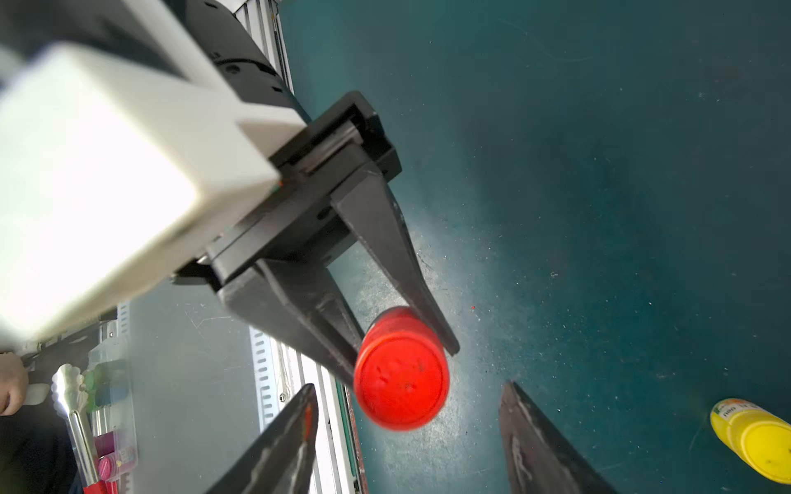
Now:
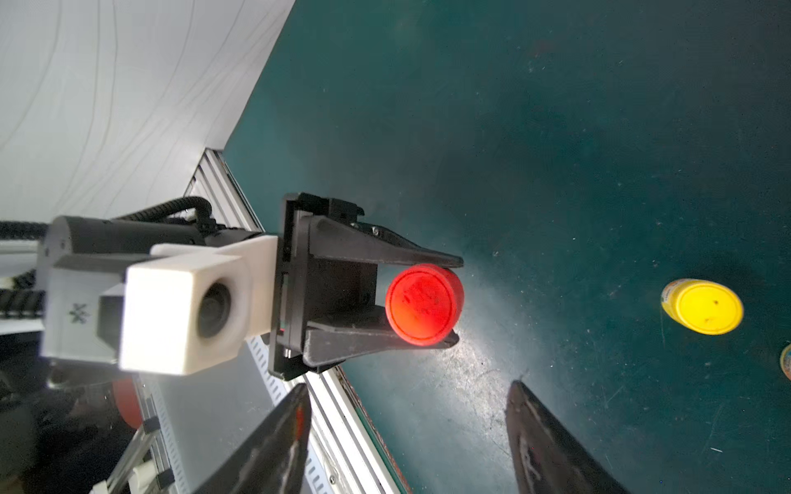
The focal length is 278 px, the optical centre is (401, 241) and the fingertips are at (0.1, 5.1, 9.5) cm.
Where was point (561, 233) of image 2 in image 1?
[637, 290]
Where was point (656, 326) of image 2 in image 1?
[692, 430]
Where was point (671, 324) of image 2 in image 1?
[709, 436]
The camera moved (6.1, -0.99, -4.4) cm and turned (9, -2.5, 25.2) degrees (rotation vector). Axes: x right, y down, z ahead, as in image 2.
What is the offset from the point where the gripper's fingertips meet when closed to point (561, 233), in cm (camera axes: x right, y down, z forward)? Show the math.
In image 1: (637, 290)
Lens distortion: small
With the camera's turn undone = (637, 290) rotated by (-9, 2.5, -25.2) degrees = (669, 222)
Parallax in x = 669 − 561 = 108 px
Pixels from centre = 669 − 401 = 268 px
Depth = (focal length × move right − pixels from centre × move ahead) ÷ parallax = (278 × 6.1 − 268 × (-4.4)) ÷ 108 = (1695.8 − (-1179.2)) ÷ 108 = 2875 ÷ 108 = 26.6 cm
Right of the camera = (x − centre x) × depth ÷ focal length = (561 − 401) × 26.6 ÷ 278 = 15.3 cm
Down from the camera = (y − centre y) × depth ÷ focal length = (233 − 241) × 26.6 ÷ 278 = -0.8 cm
From the fingertips = (right, down, depth) − fingertips = (15.3, -0.8, 26.6) − (0.1, 5.1, 9.5) = (15.2, -5.9, 17.1) cm
Would the fingertips close on that exact spot? no
